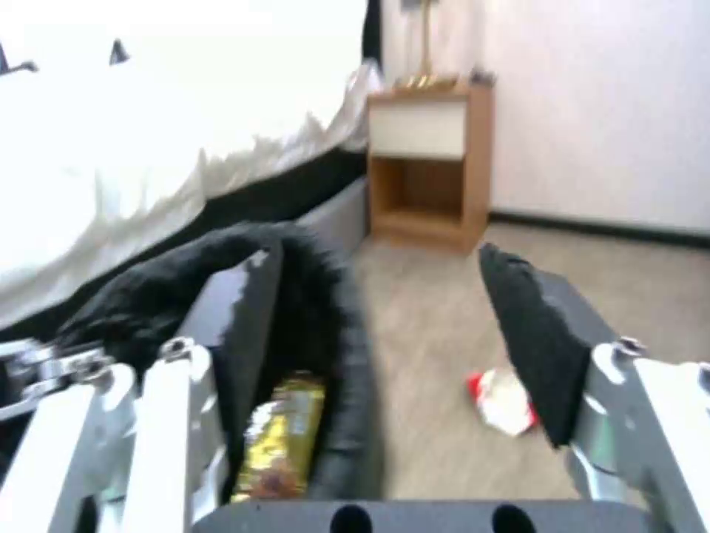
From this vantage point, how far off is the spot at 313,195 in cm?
123.8 cm, roughly.

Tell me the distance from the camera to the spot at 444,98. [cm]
Looks like 119.4 cm.

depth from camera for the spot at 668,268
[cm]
Looks like 112.1 cm.

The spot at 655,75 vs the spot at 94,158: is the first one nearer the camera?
nope

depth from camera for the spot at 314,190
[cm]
The spot at 314,190 sits about 123.5 cm away.

